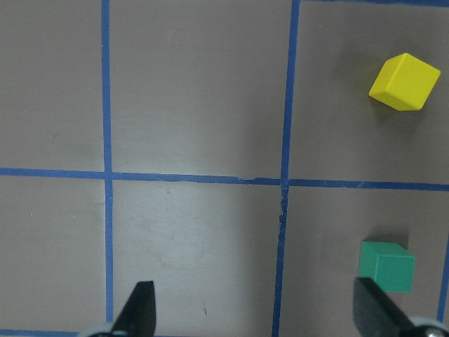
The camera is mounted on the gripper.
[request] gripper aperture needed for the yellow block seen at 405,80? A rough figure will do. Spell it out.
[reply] seven centimetres
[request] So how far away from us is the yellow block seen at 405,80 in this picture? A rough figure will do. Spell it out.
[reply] thirty-eight centimetres
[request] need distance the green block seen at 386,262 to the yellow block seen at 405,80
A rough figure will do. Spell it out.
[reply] twenty-two centimetres
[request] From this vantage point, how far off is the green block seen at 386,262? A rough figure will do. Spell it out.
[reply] forty-one centimetres
